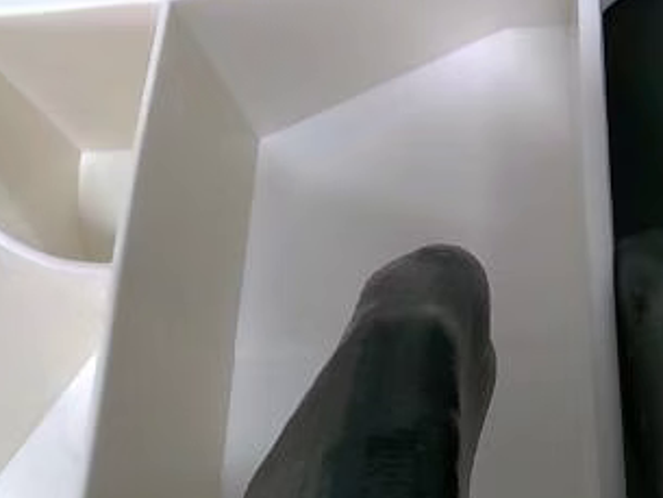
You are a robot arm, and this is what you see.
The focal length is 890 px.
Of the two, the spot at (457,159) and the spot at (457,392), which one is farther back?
The spot at (457,159).
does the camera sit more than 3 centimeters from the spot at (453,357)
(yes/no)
Yes.
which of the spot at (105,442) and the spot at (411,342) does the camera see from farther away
The spot at (105,442).
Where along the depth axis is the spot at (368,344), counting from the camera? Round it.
About 8 centimeters.
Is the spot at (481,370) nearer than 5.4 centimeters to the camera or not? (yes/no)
No.
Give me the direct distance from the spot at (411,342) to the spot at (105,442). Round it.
About 5 centimeters.
